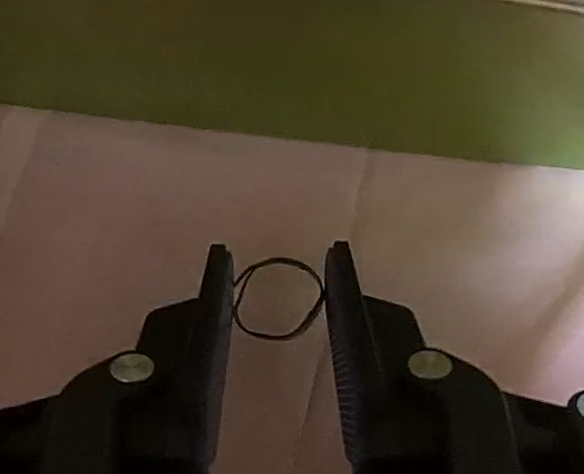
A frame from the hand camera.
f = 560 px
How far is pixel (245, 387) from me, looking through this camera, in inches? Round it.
Its depth is about 6 in.
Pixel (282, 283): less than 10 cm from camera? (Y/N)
N
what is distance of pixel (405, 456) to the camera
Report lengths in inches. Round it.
Somewhere near 3 in.
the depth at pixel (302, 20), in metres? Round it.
0.10 m, roughly.
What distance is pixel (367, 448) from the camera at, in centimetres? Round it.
Approximately 7 cm.
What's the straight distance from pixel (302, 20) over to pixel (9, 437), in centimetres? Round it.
About 9 cm apart.
